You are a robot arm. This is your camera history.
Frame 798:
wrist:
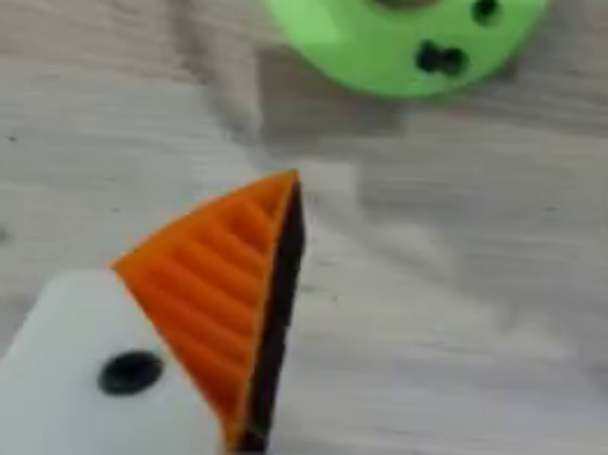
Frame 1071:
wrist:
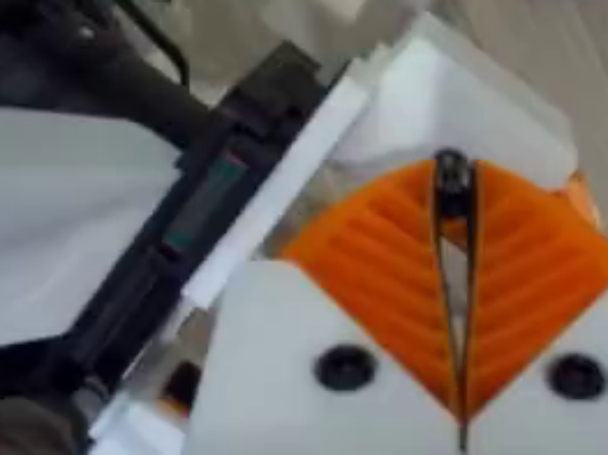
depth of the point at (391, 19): 37 cm
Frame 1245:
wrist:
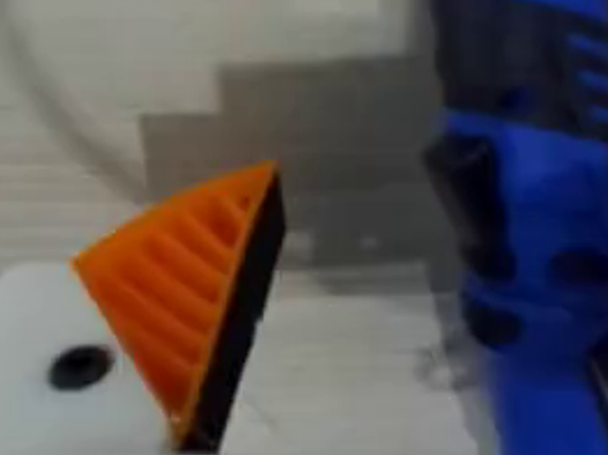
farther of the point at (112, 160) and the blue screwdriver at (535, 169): the point at (112, 160)
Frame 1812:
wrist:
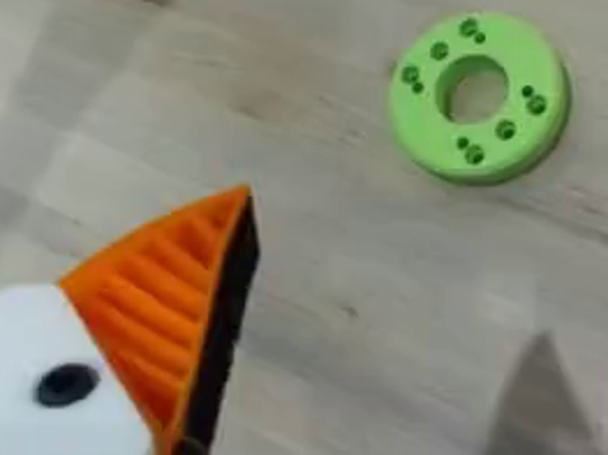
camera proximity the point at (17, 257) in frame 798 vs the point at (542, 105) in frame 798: the point at (542, 105) in frame 798
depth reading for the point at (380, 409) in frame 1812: 41 cm
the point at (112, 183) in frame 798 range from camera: 31 cm
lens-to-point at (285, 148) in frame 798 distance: 30 cm
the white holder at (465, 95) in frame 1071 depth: 19 cm
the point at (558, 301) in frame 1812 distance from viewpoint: 38 cm
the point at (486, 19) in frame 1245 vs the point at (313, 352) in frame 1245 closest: the point at (486, 19) in frame 1245
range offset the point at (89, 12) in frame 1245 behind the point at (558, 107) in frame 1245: 3 cm
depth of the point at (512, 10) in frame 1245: 17 cm
